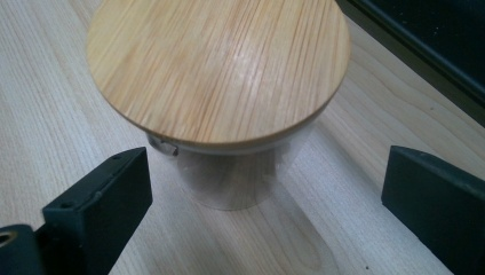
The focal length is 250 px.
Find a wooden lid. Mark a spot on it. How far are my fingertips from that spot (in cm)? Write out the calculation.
Where the fingertips would meet: pixel (261, 152), depth ≈ 11.2 cm
Wooden lid: pixel (217, 71), depth ≈ 5.8 cm
Forward = object depth - fingertip depth = 5.8 - 11.2 = -5.4 cm
Right of the fingertips ≈ -1.4 cm
Down from the fingertips ≈ -2.2 cm
Total distance = √(forward² + right² + down²) = √((-5.4)² + (-1.4)² + (-2.2)²) = 6.0 cm
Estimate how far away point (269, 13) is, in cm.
6.7
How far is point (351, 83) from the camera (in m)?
0.166
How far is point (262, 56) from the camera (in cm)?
6.0
